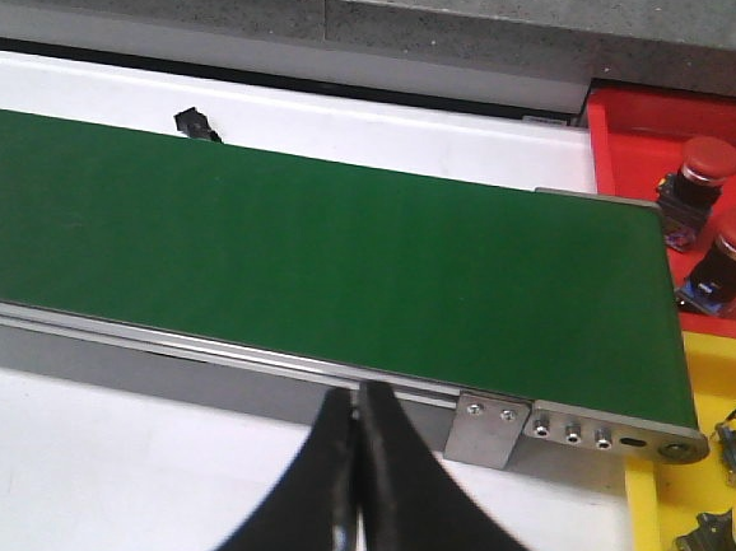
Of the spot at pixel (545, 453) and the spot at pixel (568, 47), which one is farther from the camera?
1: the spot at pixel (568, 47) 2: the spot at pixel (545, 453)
1
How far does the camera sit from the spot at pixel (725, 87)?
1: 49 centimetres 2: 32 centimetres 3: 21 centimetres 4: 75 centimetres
1
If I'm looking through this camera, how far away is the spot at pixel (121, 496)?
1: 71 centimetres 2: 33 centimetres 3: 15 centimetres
2
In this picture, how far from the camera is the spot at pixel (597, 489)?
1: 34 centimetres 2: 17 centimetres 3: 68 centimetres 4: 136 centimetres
1
